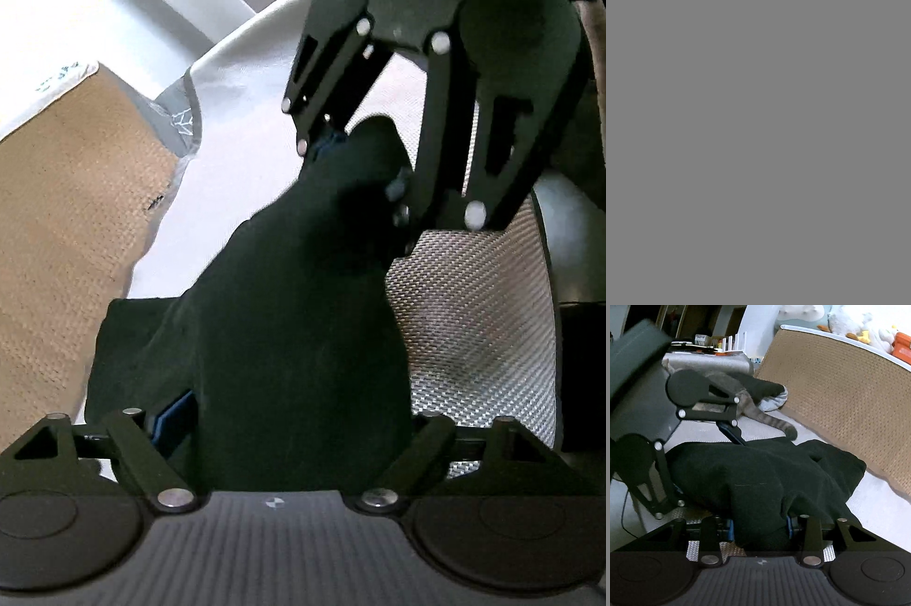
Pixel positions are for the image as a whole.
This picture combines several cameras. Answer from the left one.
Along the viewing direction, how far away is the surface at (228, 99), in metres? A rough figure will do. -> 0.59 metres
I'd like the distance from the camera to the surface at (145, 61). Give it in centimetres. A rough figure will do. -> 81 centimetres
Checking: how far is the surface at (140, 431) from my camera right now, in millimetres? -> 83 millimetres
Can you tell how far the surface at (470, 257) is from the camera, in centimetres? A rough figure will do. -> 19 centimetres
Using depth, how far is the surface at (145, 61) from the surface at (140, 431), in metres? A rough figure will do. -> 1.17 metres
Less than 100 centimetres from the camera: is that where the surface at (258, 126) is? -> yes
